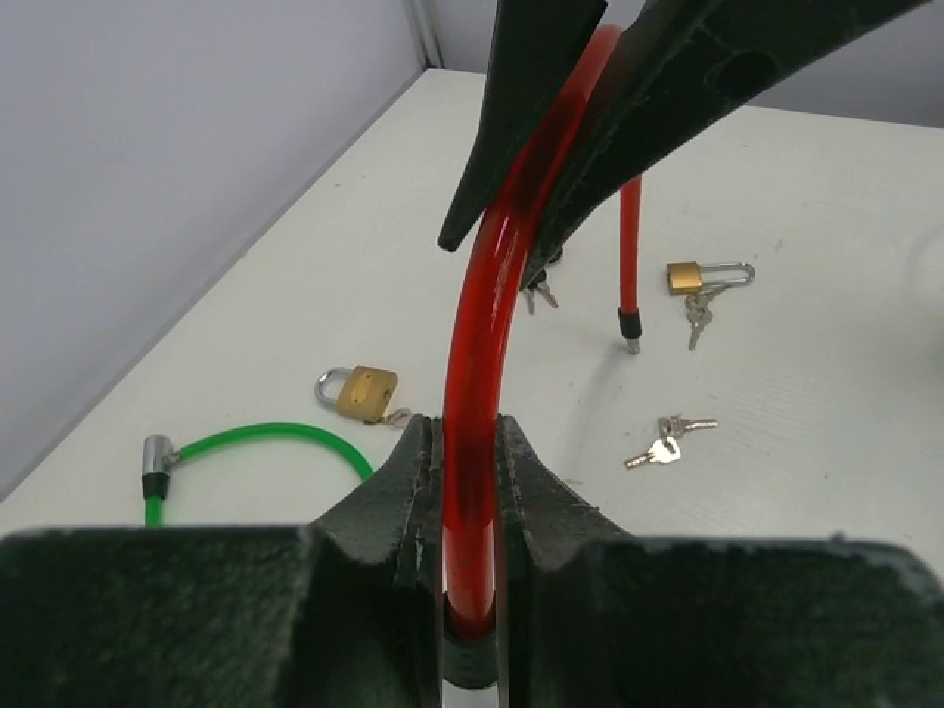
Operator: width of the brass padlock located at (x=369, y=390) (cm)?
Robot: approximately 4.9cm
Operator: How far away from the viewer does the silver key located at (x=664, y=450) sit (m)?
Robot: approximately 0.431m
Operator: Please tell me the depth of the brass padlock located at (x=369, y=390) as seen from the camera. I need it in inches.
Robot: approximately 19.8in
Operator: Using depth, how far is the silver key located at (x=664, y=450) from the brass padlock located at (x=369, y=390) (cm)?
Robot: approximately 24.7cm
